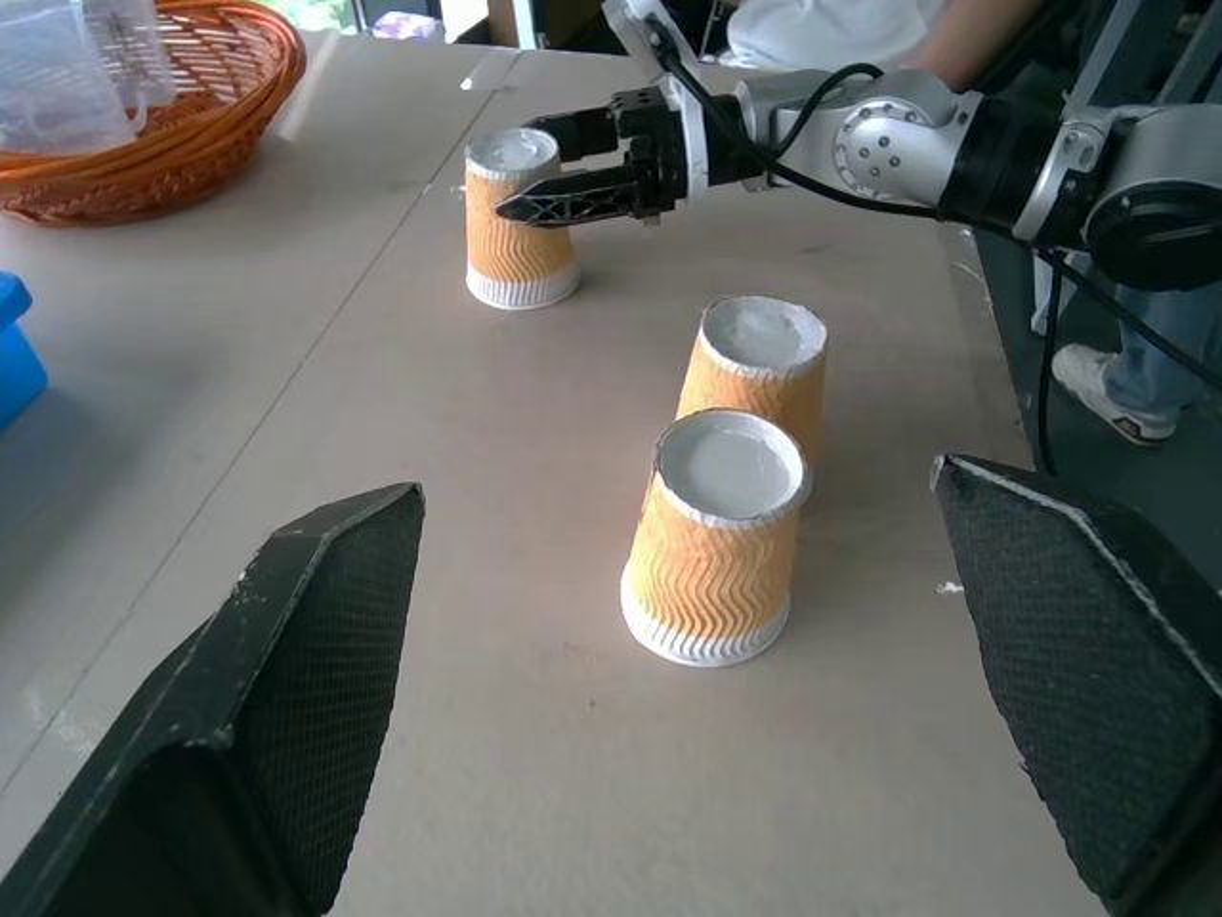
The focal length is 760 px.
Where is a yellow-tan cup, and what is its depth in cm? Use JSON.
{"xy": [715, 545], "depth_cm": 25.8}
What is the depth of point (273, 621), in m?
0.065
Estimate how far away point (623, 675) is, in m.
0.293
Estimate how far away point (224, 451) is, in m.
0.374
